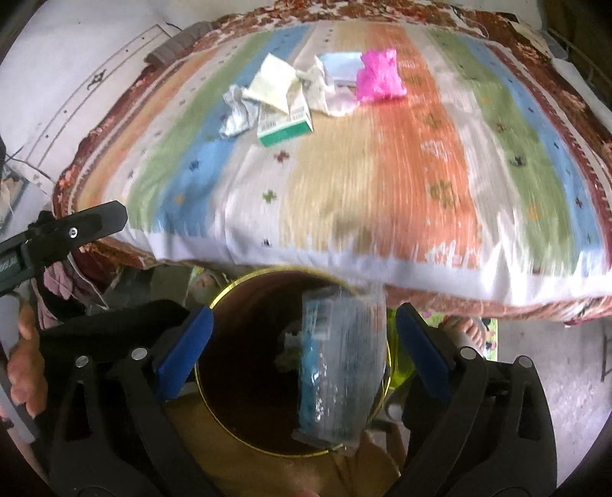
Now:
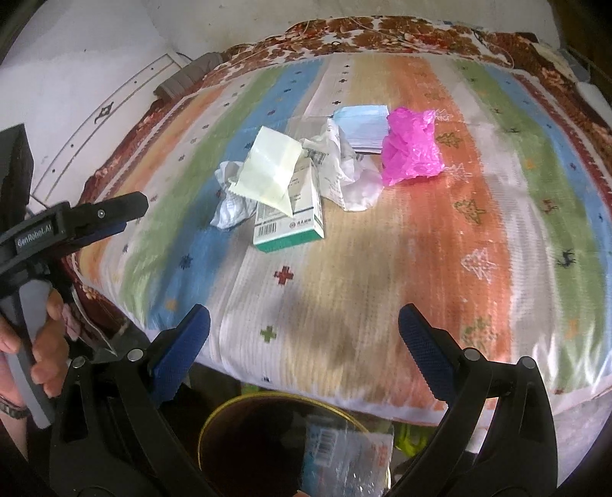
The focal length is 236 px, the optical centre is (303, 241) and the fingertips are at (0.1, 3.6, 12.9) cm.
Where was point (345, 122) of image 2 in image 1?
[329, 63]
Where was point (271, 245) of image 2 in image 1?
[271, 138]
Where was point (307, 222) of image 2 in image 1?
[300, 117]
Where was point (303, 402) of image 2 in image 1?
[299, 275]
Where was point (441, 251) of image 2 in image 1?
[404, 139]
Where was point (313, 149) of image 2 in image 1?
[303, 78]
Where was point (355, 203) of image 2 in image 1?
[336, 111]
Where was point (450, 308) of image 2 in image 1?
[415, 173]
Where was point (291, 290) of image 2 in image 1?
[288, 164]
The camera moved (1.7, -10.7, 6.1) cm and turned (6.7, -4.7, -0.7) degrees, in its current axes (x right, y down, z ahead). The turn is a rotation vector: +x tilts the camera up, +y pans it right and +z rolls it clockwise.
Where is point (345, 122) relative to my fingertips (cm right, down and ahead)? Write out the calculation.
Same point in image 1: (329, 63)
Lens distortion: too large to triangulate
Estimated depth ≈ 29.1 cm
Right of the camera ≈ 5.8 cm
Down from the camera ≈ -16.5 cm
From the fingertips = (right, down, depth) - fingertips = (5.8, -16.5, 29.1) - (0.1, 3.6, 12.9) = (5.7, -20.1, 16.2) cm
Between the fingers? no
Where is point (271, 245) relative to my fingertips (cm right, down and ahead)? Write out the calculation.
Same point in image 1: (271, 138)
Lens distortion: too large to triangulate
Estimated depth ≈ 24.2 cm
Right of the camera = (x - centre x) × depth / focal length = (271 - 303) × 24.2 / 236 = -3.3 cm
Down from the camera = (y - centre y) × depth / focal length = (245 - 241) × 24.2 / 236 = 0.4 cm
From the fingertips = (right, down, depth) - fingertips = (-3.3, 0.4, 24.2) - (0.1, 3.6, 12.9) = (-3.4, -3.2, 11.3) cm
Between the fingers? no
